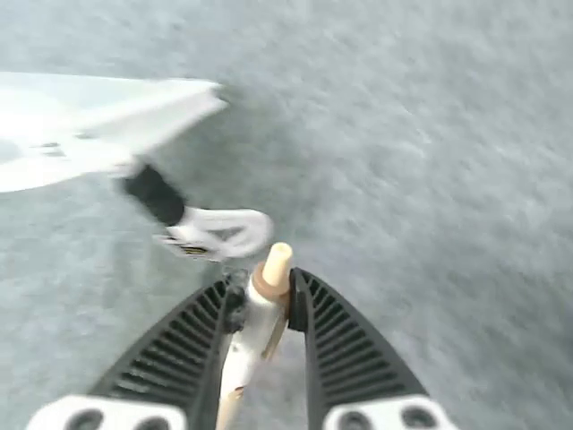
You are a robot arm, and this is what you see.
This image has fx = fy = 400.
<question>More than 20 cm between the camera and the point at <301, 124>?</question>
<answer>yes</answer>
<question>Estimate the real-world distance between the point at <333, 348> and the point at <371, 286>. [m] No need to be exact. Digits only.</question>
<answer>0.15</answer>
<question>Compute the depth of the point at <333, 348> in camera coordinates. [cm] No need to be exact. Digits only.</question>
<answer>10</answer>
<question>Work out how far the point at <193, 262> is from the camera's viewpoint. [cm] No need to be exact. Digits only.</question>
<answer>29</answer>
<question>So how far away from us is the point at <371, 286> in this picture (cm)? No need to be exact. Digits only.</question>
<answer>25</answer>
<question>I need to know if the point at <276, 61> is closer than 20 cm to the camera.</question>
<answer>no</answer>
